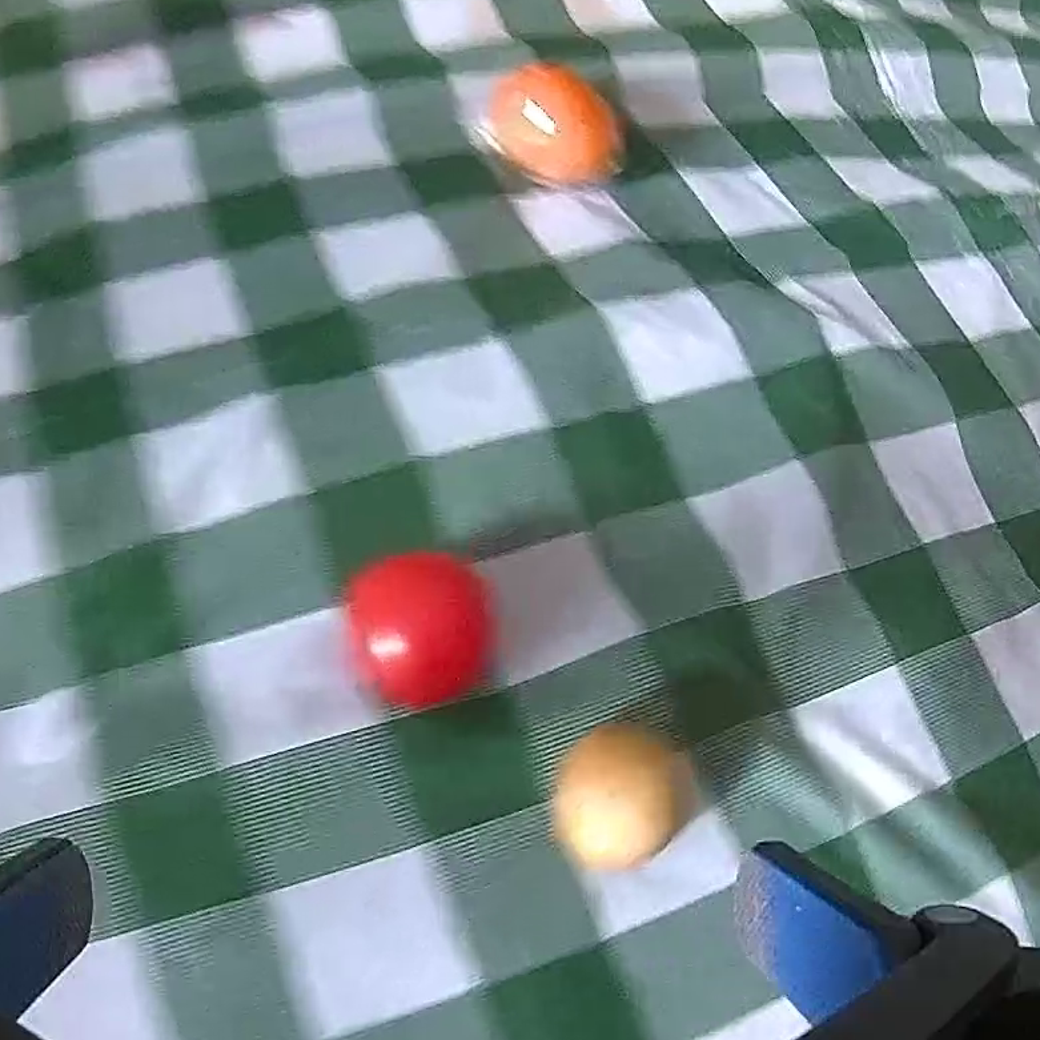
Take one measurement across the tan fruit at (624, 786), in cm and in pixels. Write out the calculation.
Actual size ~ 2.9 cm
Opposite edges: (624, 722), (624, 871)
Size in the image = 871 - 722 = 149 px
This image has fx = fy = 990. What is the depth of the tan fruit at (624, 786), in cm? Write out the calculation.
Distance = focal length * actual size / size in the image = 990 * 2.9 / 149 = 19.3 cm
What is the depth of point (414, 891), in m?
0.19
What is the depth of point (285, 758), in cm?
19.9
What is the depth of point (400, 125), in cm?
29.0
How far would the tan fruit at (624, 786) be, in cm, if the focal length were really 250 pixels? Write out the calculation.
Distance = focal length * actual size / size in the image = 250 * 2.9 / 149 = 4.9 cm
